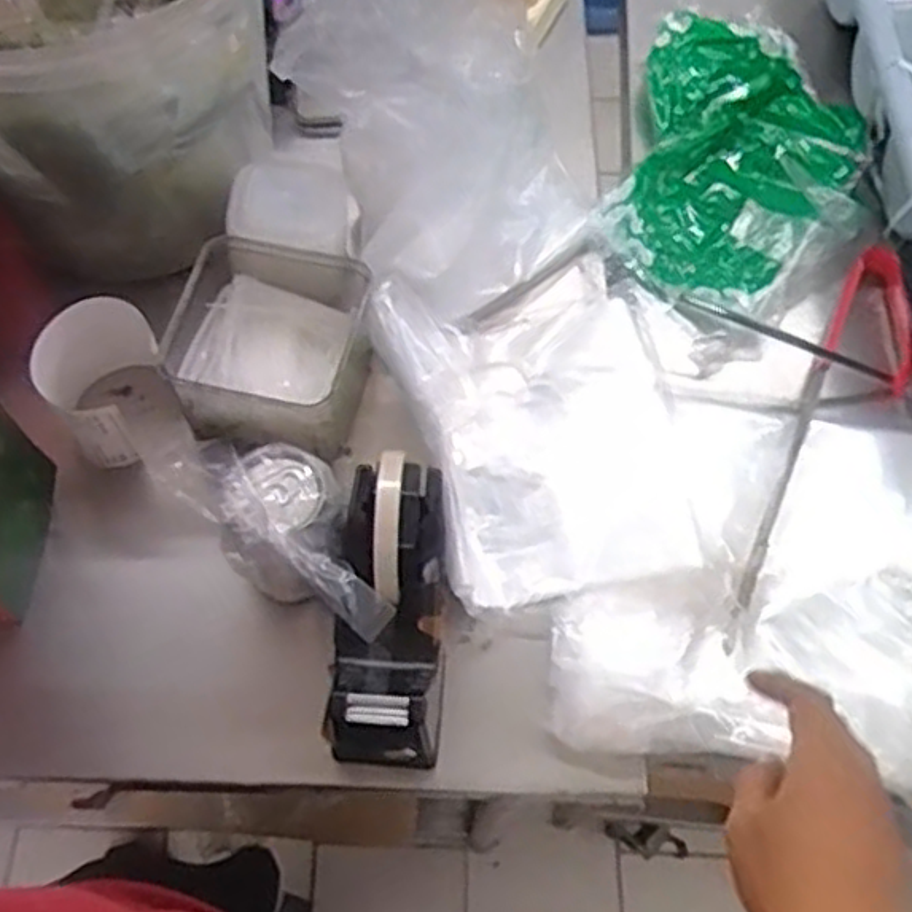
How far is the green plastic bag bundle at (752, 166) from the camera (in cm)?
75.8
